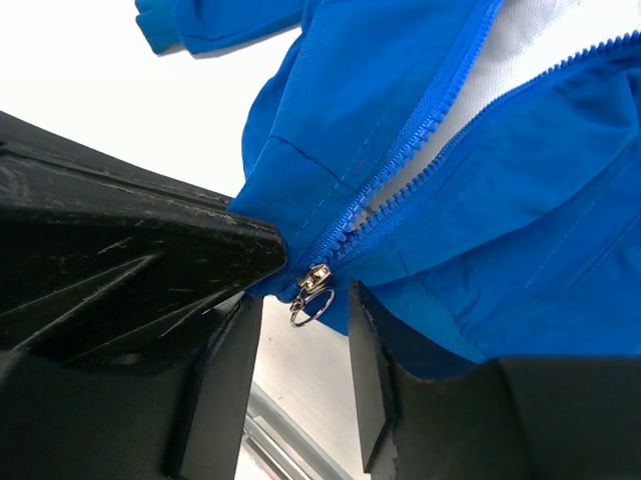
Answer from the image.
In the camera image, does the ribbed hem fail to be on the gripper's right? yes
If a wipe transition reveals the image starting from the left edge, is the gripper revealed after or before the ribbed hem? after
